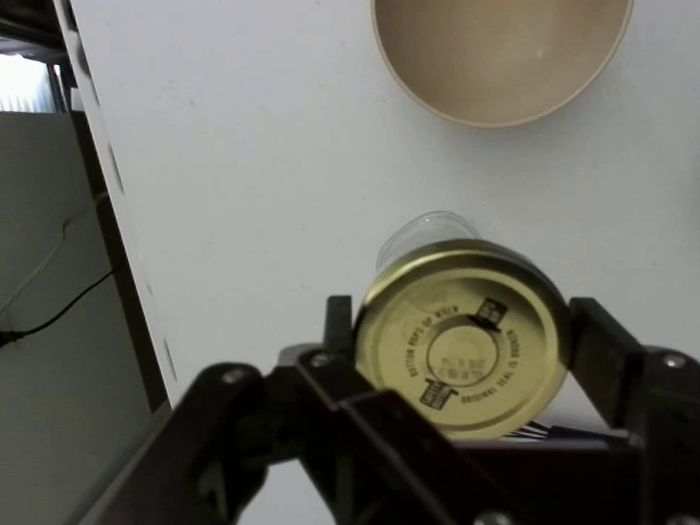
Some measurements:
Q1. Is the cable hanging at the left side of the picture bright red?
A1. No, it's black.

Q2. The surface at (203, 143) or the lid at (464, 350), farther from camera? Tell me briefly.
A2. Probably the surface at (203, 143).

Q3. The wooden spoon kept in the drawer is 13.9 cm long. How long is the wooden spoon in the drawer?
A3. The wooden spoon is 13.9 cm long.

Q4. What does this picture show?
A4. A black robotic gripper holds a jar with a gold metal lid above a white table, with a beige bowl nearby.

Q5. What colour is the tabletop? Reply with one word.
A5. White

